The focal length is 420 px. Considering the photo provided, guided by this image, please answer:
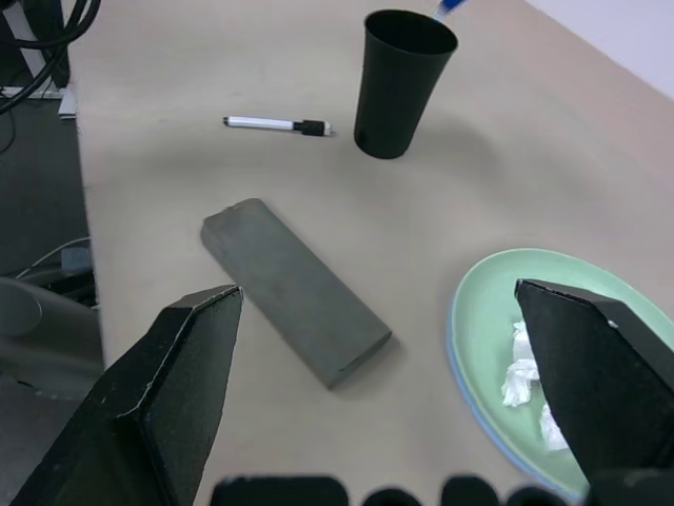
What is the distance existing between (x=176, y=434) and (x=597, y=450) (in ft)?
0.241

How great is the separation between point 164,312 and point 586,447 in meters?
0.082

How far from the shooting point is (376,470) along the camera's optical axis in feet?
0.783

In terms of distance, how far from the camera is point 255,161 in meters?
0.390

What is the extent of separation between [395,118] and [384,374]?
0.230 m

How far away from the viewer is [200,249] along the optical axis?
323 millimetres

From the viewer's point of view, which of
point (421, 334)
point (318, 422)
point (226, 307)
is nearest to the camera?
point (226, 307)

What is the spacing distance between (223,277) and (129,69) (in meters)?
0.306

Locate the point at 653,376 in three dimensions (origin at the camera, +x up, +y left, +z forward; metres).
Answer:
(-0.019, -0.049, 0.063)

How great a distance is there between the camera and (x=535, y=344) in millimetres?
96

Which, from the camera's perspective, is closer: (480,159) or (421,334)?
(421,334)

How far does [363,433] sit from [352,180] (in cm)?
22.7

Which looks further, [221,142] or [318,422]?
[221,142]

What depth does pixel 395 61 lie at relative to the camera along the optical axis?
334 millimetres

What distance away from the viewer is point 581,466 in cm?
7.7

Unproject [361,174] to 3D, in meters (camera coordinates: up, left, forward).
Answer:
(0.077, -0.028, 0.399)

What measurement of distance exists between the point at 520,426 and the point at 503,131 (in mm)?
343

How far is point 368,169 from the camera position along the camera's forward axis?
406 mm

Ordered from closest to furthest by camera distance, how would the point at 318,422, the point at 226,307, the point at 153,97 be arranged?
1. the point at 226,307
2. the point at 318,422
3. the point at 153,97

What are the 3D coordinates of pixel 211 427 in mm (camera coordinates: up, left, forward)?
(-34, 24, 82)

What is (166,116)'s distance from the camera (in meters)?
0.415

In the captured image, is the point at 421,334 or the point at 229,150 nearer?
the point at 421,334

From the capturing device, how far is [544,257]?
33.4 cm
